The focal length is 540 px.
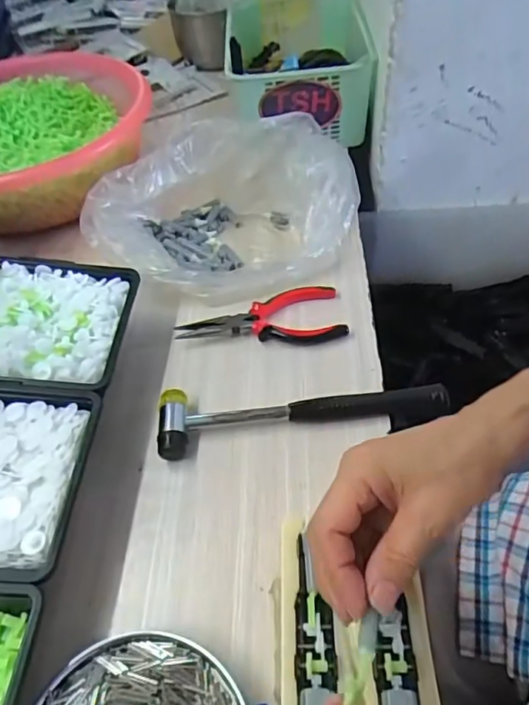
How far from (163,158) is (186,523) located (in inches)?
14.61

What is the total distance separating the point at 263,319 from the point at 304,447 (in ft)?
0.47

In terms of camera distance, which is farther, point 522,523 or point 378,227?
point 378,227

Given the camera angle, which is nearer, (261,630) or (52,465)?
(261,630)

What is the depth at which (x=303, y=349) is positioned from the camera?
505 millimetres

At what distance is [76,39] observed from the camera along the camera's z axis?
3.454 feet

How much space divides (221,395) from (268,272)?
0.446ft

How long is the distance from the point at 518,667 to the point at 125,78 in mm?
768

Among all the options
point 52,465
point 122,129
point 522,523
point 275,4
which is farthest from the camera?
point 275,4

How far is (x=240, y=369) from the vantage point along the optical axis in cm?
50.9

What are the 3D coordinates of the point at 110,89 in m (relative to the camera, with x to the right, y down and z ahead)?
(-0.214, -0.367, 0.745)

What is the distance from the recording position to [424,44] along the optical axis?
0.58 metres

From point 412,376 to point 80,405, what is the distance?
48.0 centimetres

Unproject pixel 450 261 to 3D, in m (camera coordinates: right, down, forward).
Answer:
(0.274, -0.135, 0.789)

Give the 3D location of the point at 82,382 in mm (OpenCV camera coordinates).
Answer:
(-148, 24, 434)

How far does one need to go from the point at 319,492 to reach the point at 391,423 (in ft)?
0.29

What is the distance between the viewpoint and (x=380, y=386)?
473mm

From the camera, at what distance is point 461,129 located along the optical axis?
2.143ft

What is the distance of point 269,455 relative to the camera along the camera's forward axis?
0.43m

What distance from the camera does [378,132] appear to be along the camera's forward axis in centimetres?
66.2

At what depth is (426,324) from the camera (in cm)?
78.5

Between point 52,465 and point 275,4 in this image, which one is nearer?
point 52,465

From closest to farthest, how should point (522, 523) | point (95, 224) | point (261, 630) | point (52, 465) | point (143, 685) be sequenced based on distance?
1. point (143, 685)
2. point (261, 630)
3. point (52, 465)
4. point (522, 523)
5. point (95, 224)
